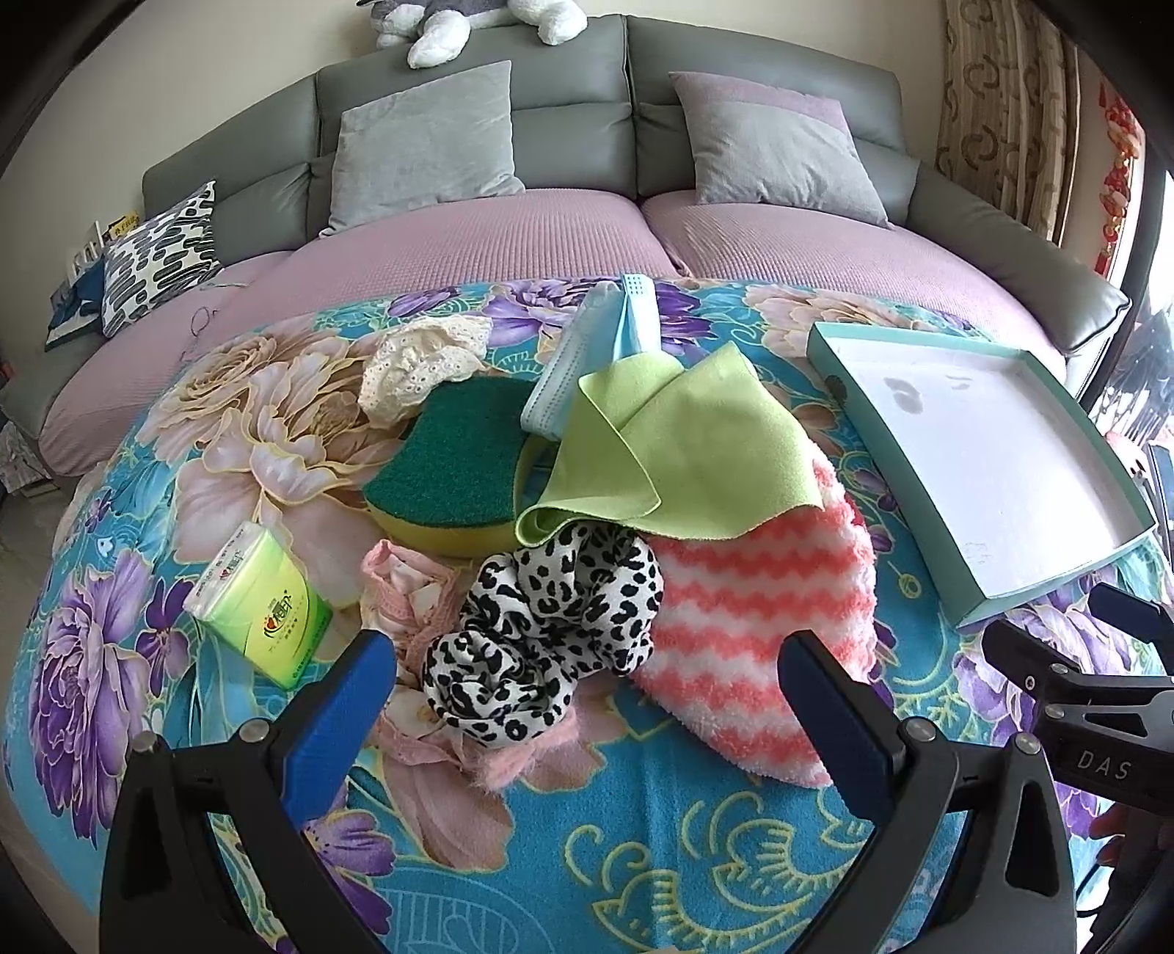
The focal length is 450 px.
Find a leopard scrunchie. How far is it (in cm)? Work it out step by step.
Location: (547, 638)
Opposite edges: (489, 557), (579, 681)
Span in pixels = sqrt((579 - 489)**2 + (681 - 557)**2) = 153 px
True span ~ 5.1 cm
Depth = focal length * true span / span in pixels = 450 * 5.1 / 153 = 15.0 cm
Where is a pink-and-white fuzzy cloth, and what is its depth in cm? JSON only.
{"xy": [764, 623], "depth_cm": 15.2}
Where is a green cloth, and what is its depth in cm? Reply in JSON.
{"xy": [689, 456], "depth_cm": 16.8}
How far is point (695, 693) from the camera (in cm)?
14.2
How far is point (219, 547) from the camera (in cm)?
20.5
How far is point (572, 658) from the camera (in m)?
0.145
